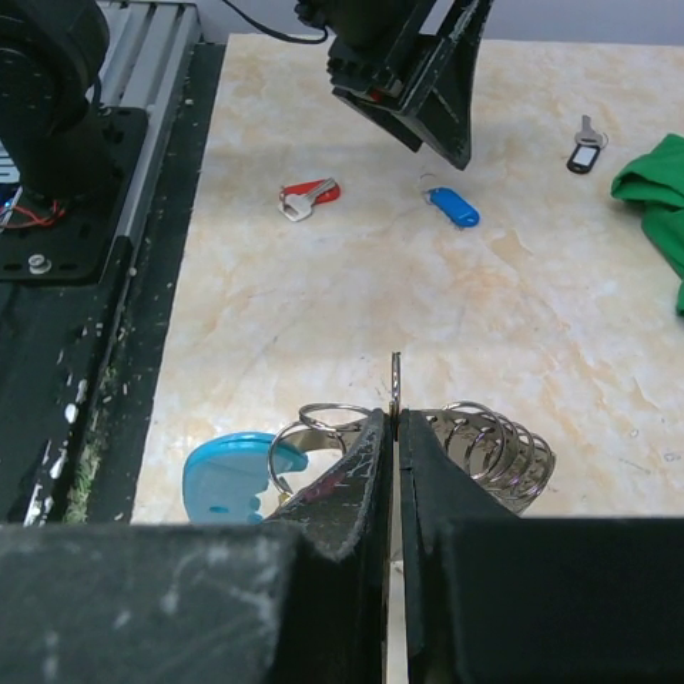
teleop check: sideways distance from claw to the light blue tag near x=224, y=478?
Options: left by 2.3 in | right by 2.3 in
left by 2.3 in
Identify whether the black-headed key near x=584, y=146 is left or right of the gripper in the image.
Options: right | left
right
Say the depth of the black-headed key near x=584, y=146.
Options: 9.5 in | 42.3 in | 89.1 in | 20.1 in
20.1 in
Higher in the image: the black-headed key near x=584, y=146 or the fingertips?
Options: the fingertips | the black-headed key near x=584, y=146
the black-headed key near x=584, y=146
